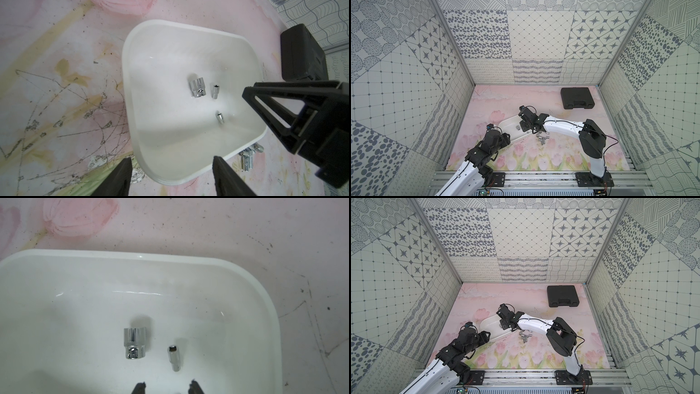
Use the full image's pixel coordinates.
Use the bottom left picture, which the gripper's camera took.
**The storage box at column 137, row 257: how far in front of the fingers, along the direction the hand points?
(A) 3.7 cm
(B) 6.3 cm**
(B)

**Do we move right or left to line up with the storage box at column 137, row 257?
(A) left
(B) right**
(A)

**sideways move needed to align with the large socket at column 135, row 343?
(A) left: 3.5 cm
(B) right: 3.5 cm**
(A)

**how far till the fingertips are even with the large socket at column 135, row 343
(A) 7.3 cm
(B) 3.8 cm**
(A)

